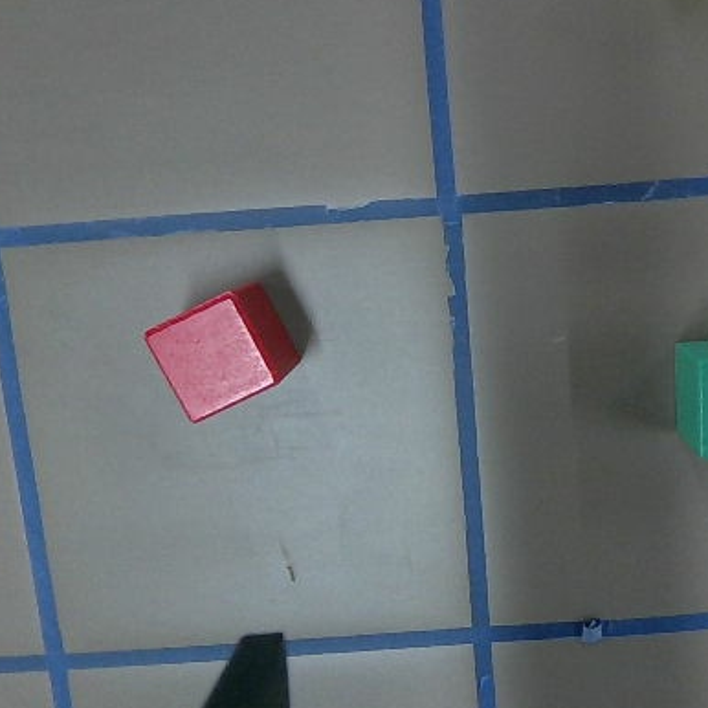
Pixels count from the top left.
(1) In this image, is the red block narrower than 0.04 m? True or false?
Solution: false
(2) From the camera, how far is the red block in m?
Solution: 0.399 m
